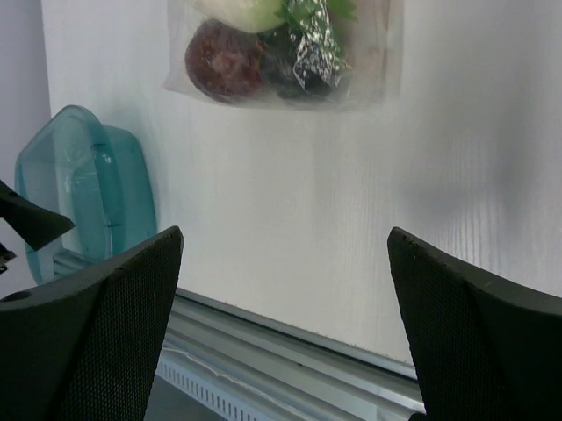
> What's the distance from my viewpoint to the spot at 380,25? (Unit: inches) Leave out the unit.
10.7
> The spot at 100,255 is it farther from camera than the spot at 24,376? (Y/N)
Y
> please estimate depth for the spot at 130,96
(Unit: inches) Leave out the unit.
20.3
